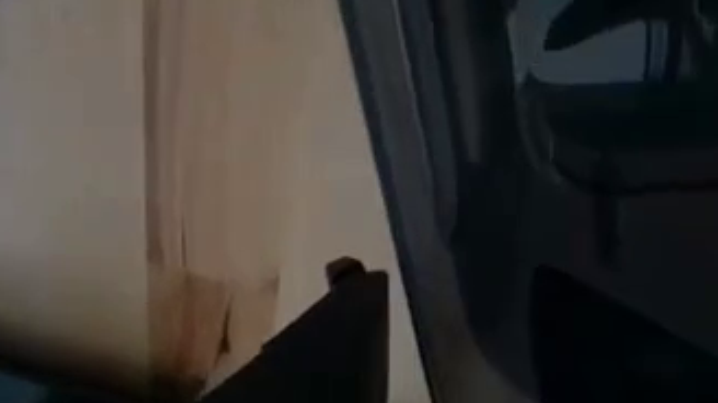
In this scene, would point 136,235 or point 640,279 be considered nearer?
point 640,279

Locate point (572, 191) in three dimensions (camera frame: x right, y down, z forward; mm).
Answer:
(57, -3, 185)

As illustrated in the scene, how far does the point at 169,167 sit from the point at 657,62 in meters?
0.144

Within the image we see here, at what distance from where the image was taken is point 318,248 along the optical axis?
229 millimetres

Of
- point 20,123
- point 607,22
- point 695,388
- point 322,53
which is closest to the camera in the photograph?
point 695,388

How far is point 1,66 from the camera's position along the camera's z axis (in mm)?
214

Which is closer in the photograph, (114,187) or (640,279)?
(640,279)

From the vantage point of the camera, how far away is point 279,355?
0.242 feet

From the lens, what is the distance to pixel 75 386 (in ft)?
0.890

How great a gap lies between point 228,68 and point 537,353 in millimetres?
130

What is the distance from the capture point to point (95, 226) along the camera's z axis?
241 mm

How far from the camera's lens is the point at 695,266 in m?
0.181

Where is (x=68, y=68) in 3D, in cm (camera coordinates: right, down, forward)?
(-8.4, -3.9, 20.9)

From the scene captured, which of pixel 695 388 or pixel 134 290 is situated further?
pixel 134 290

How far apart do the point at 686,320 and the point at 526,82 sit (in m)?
0.075

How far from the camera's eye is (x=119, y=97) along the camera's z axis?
211 millimetres

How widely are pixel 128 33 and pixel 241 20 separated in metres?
0.034

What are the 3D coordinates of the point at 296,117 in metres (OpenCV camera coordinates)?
(-0.017, -0.024, 0.203)

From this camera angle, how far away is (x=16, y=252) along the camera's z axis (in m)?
0.257

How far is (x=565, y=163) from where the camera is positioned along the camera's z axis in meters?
0.184

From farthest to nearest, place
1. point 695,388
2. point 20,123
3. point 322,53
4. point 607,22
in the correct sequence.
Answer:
1. point 20,123
2. point 322,53
3. point 607,22
4. point 695,388

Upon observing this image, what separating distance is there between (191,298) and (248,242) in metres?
0.036
